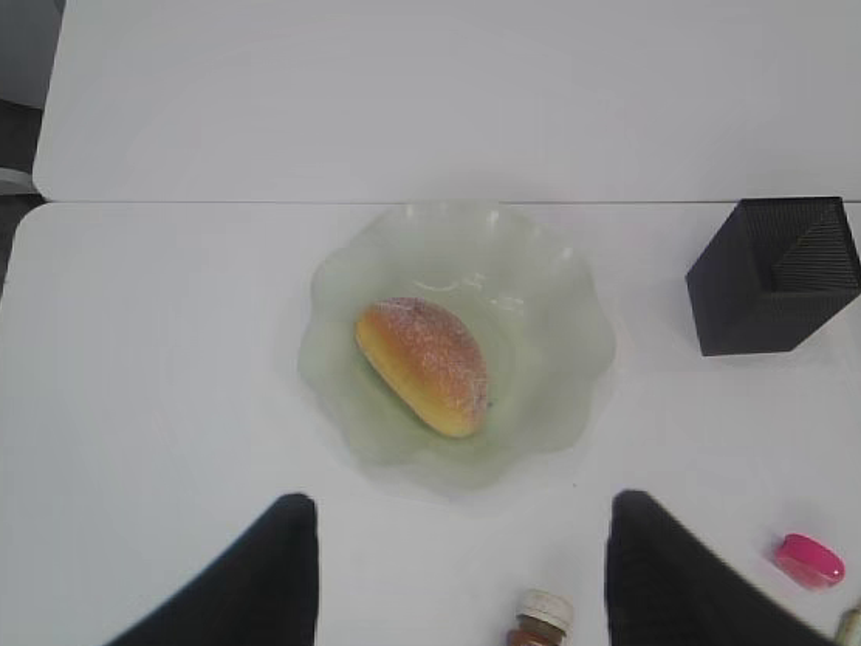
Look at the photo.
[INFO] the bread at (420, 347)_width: 7 centimetres.
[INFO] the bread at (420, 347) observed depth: 51 centimetres.
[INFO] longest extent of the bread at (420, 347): 11 centimetres.
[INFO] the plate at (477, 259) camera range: 59 centimetres.
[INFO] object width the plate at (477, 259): 21 centimetres.
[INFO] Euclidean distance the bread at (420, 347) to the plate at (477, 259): 11 centimetres.
